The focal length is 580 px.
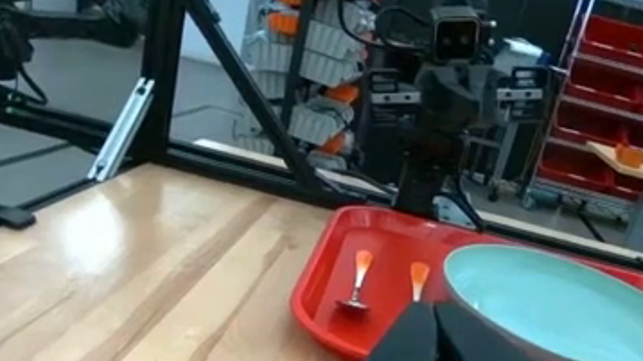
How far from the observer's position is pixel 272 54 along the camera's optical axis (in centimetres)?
279.9

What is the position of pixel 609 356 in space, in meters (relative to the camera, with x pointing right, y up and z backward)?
(0.264, -0.161, -0.501)

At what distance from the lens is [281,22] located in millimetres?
2755

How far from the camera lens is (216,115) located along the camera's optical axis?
369.2cm

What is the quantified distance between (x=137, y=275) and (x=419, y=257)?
0.308 metres

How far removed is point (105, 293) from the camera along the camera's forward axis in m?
0.449

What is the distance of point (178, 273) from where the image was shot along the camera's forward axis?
0.502 m

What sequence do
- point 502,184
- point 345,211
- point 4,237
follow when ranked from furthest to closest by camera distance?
point 502,184
point 345,211
point 4,237

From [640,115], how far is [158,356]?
4.035 m

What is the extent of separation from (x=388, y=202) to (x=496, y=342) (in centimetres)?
69.4

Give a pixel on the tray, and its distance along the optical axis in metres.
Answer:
(327, 302), 0.501 metres

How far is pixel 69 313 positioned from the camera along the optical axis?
0.413 meters

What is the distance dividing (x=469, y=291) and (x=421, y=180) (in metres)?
0.210

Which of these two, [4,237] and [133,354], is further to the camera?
[4,237]

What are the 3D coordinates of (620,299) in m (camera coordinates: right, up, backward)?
(0.318, -0.125, -0.585)

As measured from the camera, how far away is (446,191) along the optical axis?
2.469ft

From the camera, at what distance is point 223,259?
1.793 feet

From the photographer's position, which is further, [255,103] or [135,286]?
[255,103]
